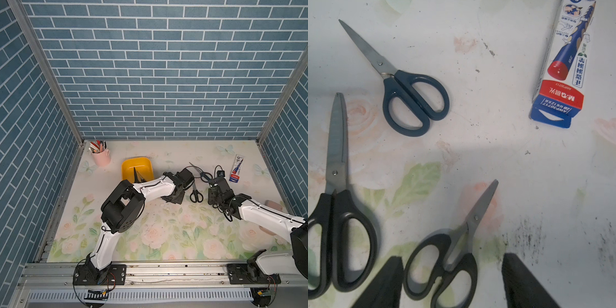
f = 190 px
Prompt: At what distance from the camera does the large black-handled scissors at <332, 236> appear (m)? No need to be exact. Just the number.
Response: 0.14

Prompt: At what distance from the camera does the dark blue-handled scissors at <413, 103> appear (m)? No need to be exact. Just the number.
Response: 0.19

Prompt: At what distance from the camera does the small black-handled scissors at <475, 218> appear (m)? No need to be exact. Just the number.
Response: 0.17

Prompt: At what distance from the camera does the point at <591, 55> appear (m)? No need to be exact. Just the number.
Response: 0.26

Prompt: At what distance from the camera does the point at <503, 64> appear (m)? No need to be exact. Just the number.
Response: 0.23

